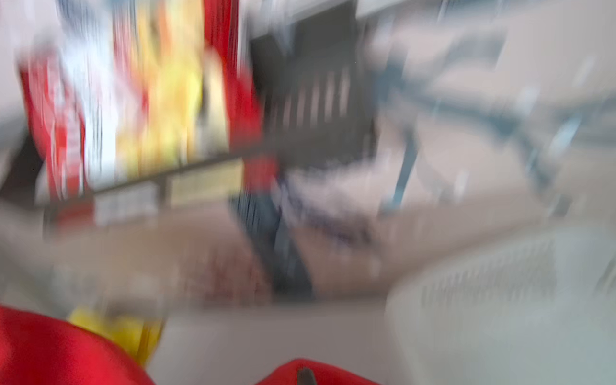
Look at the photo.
Prompt: Estimate depth: the spot at (606,89). Measure in centimetres.
Response: The range from the camera to the spot at (606,89) is 34.6 cm.

Prompt: How far off is the spot at (597,343) from whoever took this picture (centimetres)?
Response: The spot at (597,343) has a depth from the camera of 38.6 cm.

Prompt: The spot at (301,19) from the spot at (382,242), distance (centimetres)?
Response: The spot at (382,242) lies at a distance from the spot at (301,19) of about 33.4 cm.

Prompt: Let me know the depth of the spot at (27,243). Measure in centimetres.
Response: The spot at (27,243) is at a depth of 62.9 cm.

Prompt: Nearer to camera: the spot at (382,242), or the spot at (532,382)?
Response: Looking at the spot at (382,242) and the spot at (532,382), what sits nearer the lens is the spot at (532,382).

Prompt: How much is the distance from the spot at (606,89) to the spot at (27,243) (centimetres)?
Response: In the real scene, the spot at (606,89) and the spot at (27,243) are separated by 94.2 cm, point to point.

Prompt: Distance of the spot at (301,19) from camera < 16 cm?
Response: No

Prompt: How far off is the spot at (317,141) from whoever took this picture (centimetres)?
Response: From where the picture was taken, the spot at (317,141) is about 22.8 cm away.

